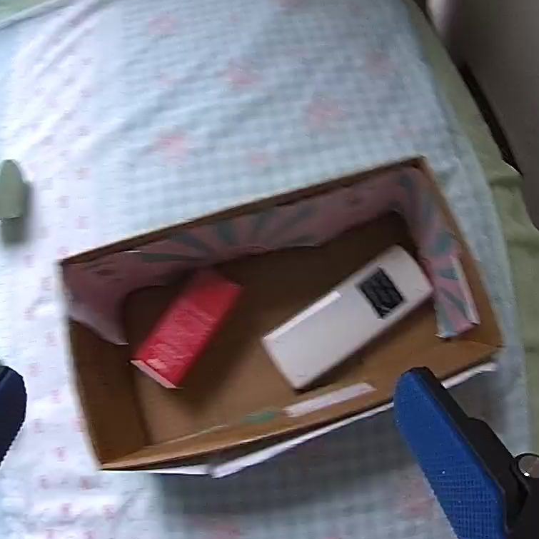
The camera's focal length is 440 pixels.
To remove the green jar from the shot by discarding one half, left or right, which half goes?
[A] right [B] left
B
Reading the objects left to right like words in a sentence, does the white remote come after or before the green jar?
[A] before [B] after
B
